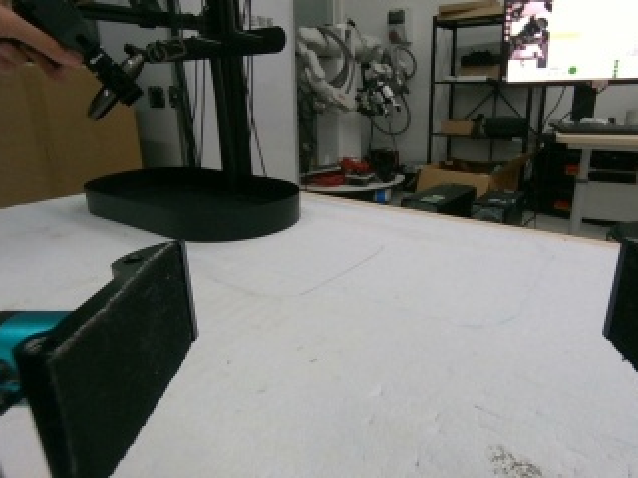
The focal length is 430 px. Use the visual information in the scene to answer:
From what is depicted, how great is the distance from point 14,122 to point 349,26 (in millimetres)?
2320

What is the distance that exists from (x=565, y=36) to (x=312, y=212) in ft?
4.749

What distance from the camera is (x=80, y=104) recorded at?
193.3 cm

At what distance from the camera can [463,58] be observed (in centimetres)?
302.7

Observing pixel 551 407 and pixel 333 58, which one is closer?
pixel 551 407

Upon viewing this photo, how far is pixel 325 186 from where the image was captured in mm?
3301

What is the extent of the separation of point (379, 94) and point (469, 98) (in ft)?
2.261

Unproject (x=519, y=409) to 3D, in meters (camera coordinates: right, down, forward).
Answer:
(0.088, 0.075, 0.184)

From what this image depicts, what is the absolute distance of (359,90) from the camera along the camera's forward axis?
3304mm

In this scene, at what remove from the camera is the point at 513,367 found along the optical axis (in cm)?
21.2

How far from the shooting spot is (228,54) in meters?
0.478

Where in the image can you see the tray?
(190, 212)

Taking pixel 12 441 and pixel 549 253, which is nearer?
pixel 12 441

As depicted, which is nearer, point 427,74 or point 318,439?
point 318,439

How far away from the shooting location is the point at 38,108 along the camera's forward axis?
1815mm

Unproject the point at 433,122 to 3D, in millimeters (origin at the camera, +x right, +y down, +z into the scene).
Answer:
(936, -949, 3459)

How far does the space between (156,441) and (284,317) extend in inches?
4.19

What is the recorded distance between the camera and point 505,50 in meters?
1.559
